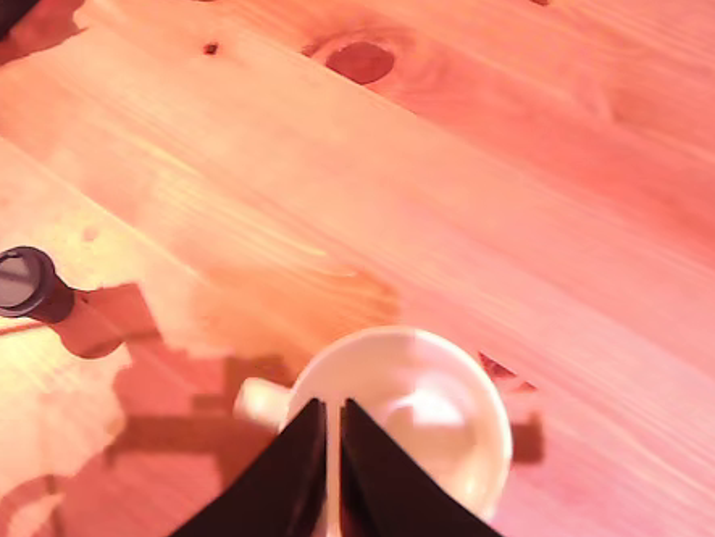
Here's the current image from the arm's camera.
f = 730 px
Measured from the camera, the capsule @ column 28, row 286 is 34.7 cm away.
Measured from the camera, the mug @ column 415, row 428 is 29.0 cm away.
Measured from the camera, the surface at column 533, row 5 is 41.8 cm away.
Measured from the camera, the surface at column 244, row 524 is 8.7 cm away.
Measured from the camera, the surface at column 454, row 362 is 26.8 cm away.
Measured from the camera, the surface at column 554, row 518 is 32.4 cm away.
